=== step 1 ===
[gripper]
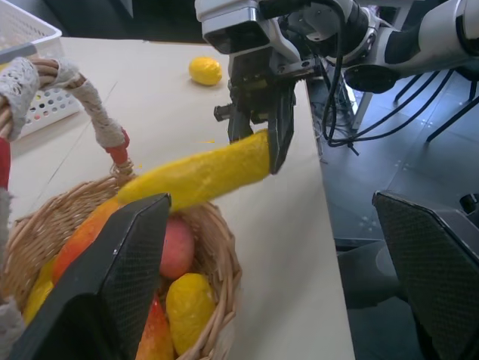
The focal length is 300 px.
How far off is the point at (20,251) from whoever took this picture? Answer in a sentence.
Relative to the camera, the point at (20,251) sits at a depth of 10.2 in.

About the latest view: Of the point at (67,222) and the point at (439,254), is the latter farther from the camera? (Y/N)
N.

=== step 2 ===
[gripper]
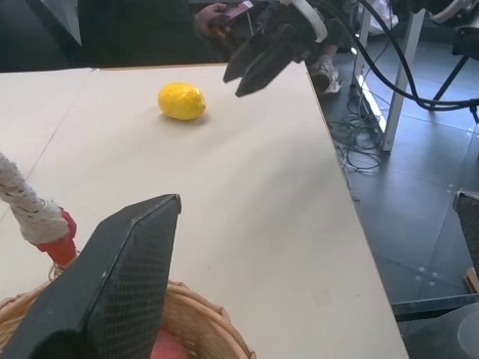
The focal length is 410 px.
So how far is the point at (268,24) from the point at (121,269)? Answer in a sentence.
The point at (121,269) lies at a distance from the point at (268,24) of about 13.8 in.

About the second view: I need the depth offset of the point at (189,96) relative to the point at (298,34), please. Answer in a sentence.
The difference in camera distance, the point at (189,96) minus the point at (298,34), is 8.0 in.

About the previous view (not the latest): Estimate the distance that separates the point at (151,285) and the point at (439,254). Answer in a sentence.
The estimated distance from the point at (439,254) to the point at (151,285) is 2.8 in.

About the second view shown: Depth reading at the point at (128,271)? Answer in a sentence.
The z-distance from the camera to the point at (128,271) is 2.7 in.

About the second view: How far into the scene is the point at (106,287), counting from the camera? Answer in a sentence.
The range from the camera to the point at (106,287) is 2.5 in.

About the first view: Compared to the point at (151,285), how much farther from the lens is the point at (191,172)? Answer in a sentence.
From the viewpoint, the point at (191,172) is farther than the point at (151,285) by approximately 4.6 in.

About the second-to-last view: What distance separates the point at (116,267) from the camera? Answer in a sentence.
The point at (116,267) lies at roughly 2.4 in from the camera.

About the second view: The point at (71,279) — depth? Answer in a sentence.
Looking through the camera, the point at (71,279) is about 2.6 in away.

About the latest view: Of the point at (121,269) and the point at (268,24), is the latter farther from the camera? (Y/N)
Y.

